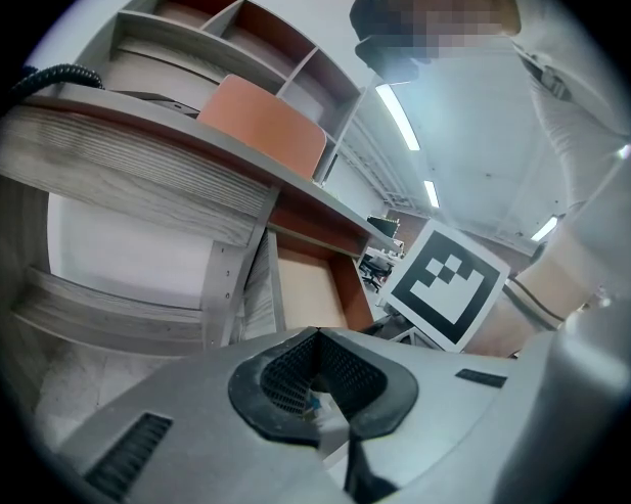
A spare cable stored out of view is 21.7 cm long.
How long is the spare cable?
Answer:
21.7 cm
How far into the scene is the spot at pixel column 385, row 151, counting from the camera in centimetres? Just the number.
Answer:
286.2
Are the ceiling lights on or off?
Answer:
They are on.
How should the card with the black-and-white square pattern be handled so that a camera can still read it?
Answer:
Hold it by its edges and keep the printed pattern uncovered and unbent.
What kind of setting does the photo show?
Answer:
It is an indoor room with wood-grain furniture and shelving.
